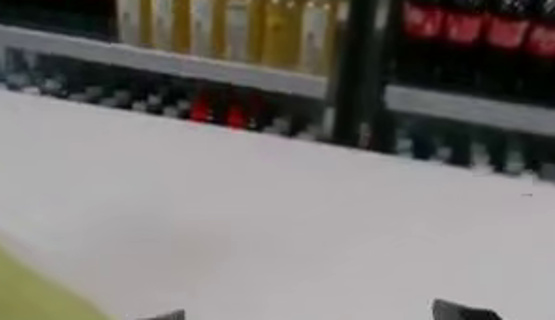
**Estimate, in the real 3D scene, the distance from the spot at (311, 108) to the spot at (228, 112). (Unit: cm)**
approx. 19.7 cm

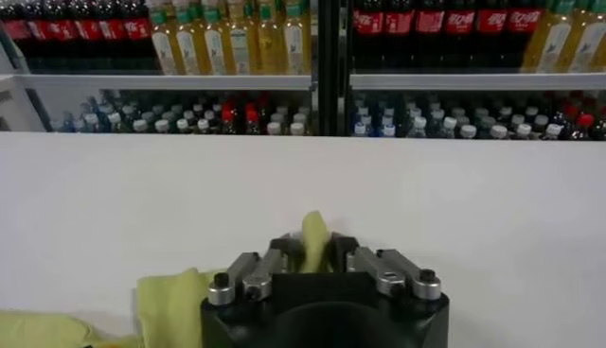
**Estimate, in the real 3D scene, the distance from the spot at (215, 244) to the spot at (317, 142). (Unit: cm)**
approx. 17.2 cm

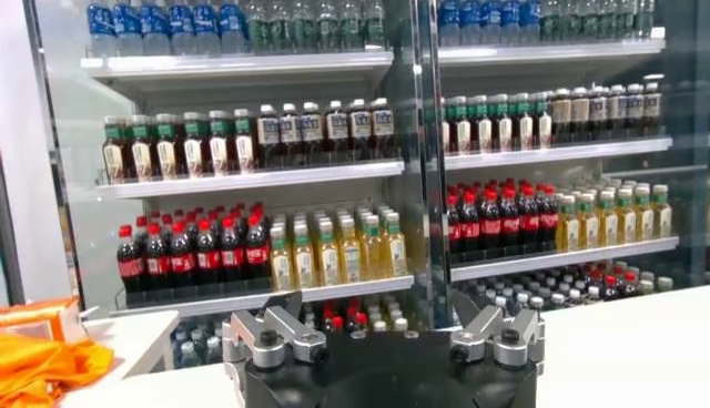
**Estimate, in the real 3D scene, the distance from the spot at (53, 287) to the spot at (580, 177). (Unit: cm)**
approx. 232.4 cm

